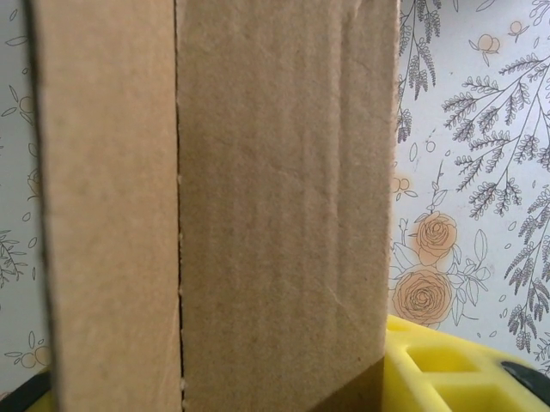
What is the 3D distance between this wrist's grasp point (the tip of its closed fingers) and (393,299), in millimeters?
141

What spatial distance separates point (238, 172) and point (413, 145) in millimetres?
171

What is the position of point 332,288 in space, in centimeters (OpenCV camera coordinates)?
(1.0, 1.6, 6.4)

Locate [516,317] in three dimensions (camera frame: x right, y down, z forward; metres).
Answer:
(0.157, 0.073, 0.218)

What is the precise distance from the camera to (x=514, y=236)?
21.2 centimetres

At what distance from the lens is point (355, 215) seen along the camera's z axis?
0.062 metres

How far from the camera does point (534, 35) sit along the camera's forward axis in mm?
200

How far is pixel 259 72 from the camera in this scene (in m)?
0.059

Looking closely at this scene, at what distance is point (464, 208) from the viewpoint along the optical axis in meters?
0.209

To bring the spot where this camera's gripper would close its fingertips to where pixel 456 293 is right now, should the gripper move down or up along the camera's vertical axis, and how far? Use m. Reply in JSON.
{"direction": "down", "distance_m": 0.022}

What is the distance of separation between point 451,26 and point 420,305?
172mm

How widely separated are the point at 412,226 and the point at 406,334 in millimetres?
145

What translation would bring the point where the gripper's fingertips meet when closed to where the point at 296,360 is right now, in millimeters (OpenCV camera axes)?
(2, -4, -28)

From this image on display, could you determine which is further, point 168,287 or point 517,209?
point 517,209

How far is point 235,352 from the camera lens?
2.55 inches

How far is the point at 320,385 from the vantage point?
0.066 m

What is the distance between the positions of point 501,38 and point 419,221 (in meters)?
0.120

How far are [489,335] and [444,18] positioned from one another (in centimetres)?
20.2

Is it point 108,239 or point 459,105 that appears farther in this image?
point 459,105

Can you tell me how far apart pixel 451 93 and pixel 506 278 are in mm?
124

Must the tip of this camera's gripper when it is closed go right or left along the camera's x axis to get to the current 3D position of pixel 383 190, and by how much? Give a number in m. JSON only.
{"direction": "right", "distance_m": 0.018}

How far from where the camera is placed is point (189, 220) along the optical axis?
6.1cm

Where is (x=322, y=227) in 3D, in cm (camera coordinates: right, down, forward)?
(0.8, 0.4, 6.2)

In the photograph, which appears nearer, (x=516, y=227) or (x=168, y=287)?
(x=168, y=287)

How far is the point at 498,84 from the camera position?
0.662ft
